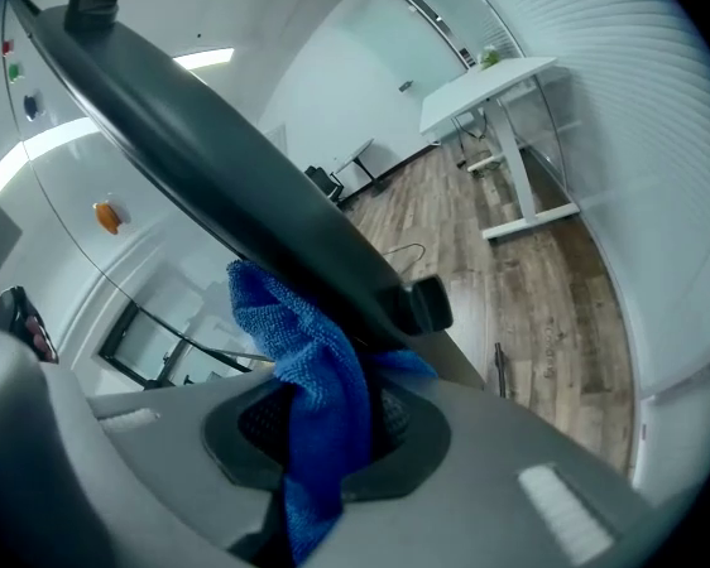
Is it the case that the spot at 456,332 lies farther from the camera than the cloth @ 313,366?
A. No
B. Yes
B
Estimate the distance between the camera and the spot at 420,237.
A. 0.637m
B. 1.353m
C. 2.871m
B
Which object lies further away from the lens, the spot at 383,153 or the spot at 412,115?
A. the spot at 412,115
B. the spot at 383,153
B
